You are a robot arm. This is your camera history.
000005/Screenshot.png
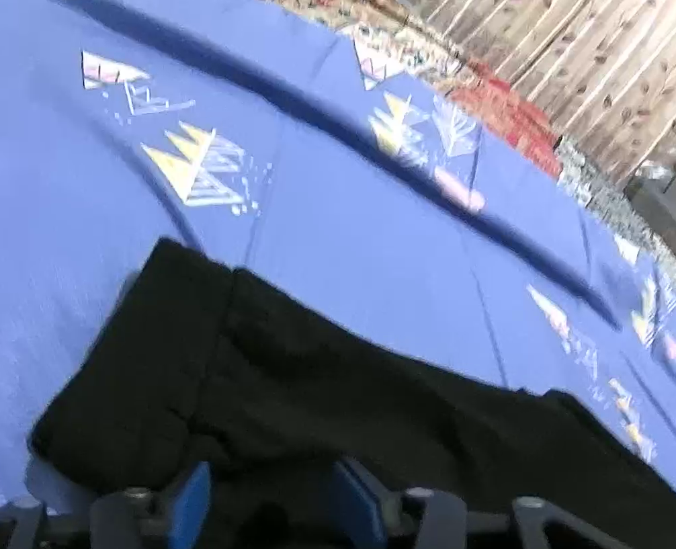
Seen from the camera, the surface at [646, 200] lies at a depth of 135 cm.
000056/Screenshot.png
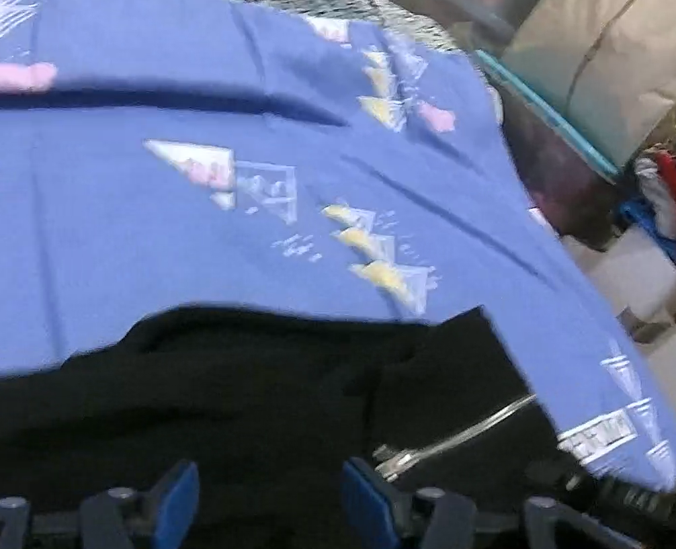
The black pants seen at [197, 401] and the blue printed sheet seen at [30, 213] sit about 21 cm from each other.
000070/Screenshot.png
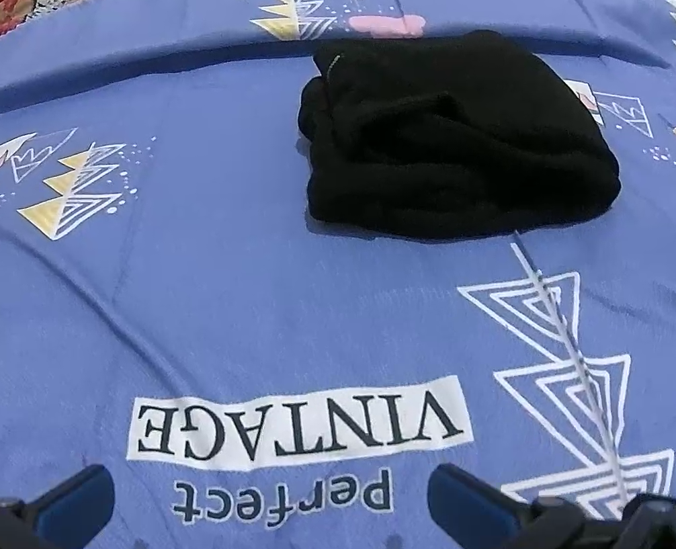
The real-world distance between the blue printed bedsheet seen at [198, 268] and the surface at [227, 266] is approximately 2 cm.
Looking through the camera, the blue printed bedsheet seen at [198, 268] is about 30 cm away.
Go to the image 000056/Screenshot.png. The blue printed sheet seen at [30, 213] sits 30 cm from the camera.
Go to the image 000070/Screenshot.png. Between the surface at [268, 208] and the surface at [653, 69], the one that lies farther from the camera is the surface at [653, 69].
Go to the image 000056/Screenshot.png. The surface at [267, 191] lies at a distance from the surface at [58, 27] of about 29 cm.
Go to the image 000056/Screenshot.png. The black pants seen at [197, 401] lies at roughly 20 cm from the camera.
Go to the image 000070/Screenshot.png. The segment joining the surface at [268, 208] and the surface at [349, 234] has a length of 6 cm.
